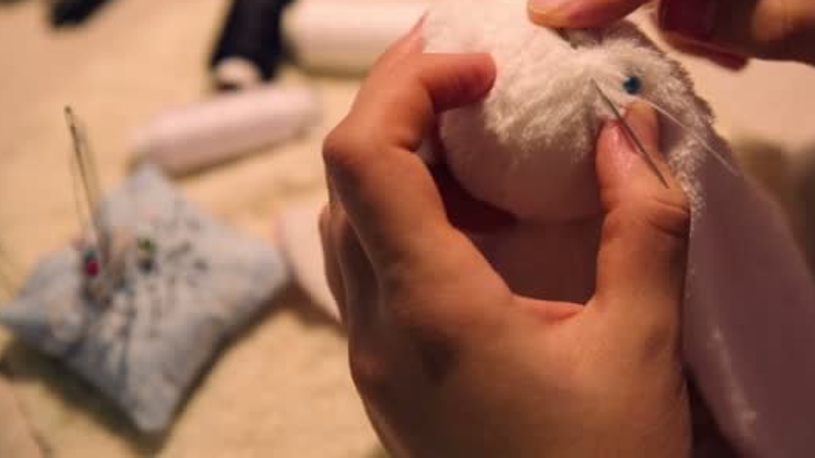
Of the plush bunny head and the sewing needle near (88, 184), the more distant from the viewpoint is the sewing needle.
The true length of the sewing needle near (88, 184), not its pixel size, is 1.9 inches.
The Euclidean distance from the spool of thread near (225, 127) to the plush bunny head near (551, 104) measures 5.9 inches.
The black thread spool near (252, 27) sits 15.1 inches from the camera.
